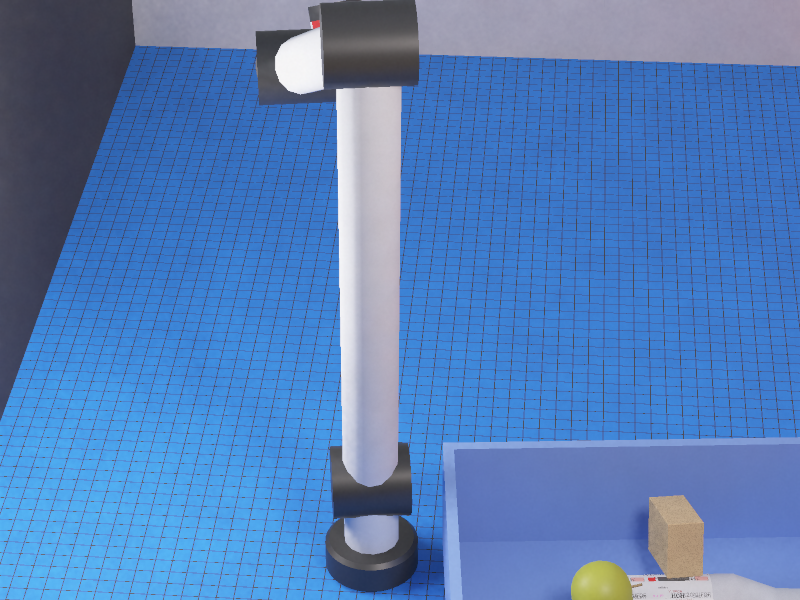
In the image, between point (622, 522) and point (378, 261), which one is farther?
point (622, 522)

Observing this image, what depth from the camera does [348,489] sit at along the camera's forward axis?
2.153m

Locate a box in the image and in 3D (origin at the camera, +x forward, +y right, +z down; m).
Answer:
(676, 536), at (2.123, 0.255, 0.219)

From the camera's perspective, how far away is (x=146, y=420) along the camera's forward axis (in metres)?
2.440

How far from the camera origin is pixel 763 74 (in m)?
3.049

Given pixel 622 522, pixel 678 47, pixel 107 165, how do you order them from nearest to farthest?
pixel 622 522 → pixel 107 165 → pixel 678 47

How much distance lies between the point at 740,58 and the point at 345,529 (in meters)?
1.134

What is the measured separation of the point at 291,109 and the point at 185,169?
19.4 cm

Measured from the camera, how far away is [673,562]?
6.986 ft

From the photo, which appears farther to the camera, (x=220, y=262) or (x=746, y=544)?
(x=220, y=262)

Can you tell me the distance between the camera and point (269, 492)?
7.675ft

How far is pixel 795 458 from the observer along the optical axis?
221.6 centimetres

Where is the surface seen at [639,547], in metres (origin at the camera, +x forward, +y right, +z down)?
(2.261, 0.236, 0.244)

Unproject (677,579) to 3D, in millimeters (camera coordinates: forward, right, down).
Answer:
(2132, 258, 259)

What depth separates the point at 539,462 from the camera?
2.213 m

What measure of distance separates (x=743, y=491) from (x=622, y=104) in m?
0.870

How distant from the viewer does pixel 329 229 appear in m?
2.745

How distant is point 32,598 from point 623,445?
58.7 cm
